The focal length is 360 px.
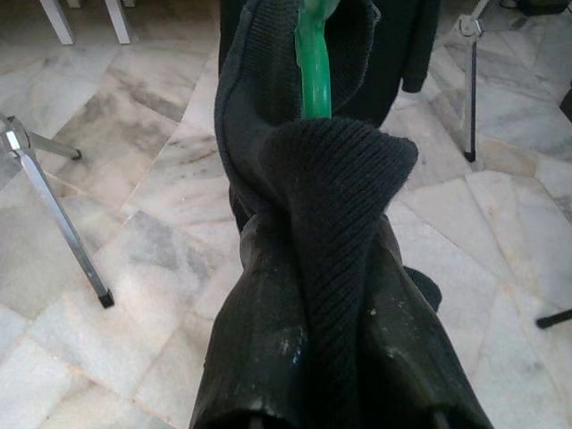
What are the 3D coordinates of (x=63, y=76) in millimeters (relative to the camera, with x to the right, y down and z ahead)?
(-709, -448, 1132)

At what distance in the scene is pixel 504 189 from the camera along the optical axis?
1.031 metres

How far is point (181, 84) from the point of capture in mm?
1153

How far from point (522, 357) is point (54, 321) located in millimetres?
1022

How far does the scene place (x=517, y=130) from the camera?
1167 millimetres

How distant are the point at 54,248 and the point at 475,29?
1.178m

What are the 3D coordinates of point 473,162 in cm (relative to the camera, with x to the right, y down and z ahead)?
(57.0, -16.5, 107.8)

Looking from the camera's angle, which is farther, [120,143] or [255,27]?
[120,143]

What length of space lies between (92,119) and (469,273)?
1.121 meters

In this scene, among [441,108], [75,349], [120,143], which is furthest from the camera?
[441,108]

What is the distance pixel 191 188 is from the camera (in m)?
0.938

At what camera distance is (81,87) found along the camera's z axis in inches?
43.73

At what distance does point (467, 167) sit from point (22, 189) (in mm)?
1228

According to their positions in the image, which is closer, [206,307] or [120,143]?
[206,307]

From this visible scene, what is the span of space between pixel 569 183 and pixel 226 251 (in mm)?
1029

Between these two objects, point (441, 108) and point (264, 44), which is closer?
point (264, 44)

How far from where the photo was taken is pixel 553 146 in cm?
114.2

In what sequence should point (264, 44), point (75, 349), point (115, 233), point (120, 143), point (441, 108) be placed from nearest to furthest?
point (264, 44)
point (75, 349)
point (115, 233)
point (120, 143)
point (441, 108)

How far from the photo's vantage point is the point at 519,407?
734mm

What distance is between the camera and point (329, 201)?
58 millimetres

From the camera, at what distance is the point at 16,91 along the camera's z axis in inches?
42.56

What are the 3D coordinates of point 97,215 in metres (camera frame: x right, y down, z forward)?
(-0.461, -0.002, 0.877)

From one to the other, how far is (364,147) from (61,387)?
0.860 m
